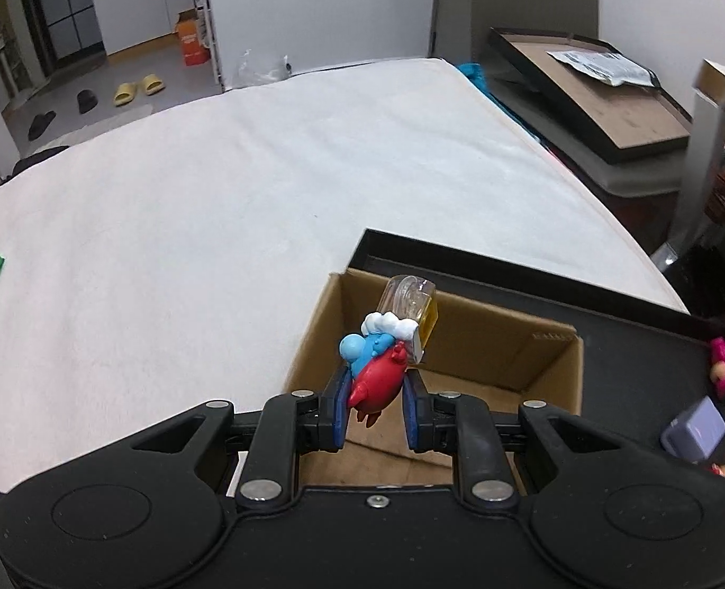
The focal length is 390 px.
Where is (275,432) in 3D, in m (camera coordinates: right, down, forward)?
(-0.018, 0.029, 0.078)

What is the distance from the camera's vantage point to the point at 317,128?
486 mm

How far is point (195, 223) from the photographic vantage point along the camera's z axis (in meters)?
0.388

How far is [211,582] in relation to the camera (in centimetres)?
3.8

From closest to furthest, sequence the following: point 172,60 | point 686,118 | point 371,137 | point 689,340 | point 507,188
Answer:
1. point 689,340
2. point 507,188
3. point 371,137
4. point 686,118
5. point 172,60

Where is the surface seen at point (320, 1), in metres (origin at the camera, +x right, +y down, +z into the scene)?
(-0.166, -1.080, 1.164)

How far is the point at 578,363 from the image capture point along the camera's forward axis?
19.0 cm

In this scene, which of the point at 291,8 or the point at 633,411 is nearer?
the point at 633,411

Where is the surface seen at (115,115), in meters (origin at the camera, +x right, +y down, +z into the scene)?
(-1.149, -0.807, 1.420)

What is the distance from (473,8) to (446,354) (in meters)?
0.696

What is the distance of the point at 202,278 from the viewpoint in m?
0.347

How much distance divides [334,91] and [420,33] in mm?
1191

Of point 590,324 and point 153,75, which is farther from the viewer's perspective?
point 153,75

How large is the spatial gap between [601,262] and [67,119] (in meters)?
2.280

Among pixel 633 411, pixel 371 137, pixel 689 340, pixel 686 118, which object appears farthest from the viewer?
pixel 686 118

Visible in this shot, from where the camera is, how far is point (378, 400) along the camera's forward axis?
0.394 ft

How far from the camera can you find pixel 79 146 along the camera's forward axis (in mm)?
503

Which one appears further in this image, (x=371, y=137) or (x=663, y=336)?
(x=371, y=137)

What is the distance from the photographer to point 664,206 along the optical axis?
518 millimetres

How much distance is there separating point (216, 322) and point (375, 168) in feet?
0.812

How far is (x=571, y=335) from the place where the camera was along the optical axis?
203 millimetres

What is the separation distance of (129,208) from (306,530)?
46.9 centimetres

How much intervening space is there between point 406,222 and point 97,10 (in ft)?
8.713
